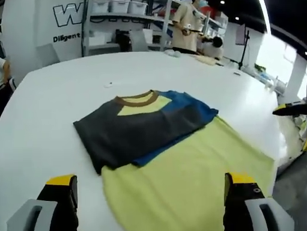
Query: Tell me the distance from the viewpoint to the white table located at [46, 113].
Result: 261 mm
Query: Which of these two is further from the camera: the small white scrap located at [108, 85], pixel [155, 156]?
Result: the small white scrap located at [108, 85]
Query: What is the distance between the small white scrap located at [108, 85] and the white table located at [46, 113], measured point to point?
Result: 236 mm
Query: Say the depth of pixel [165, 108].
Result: 341 mm
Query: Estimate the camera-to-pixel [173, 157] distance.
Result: 225 mm
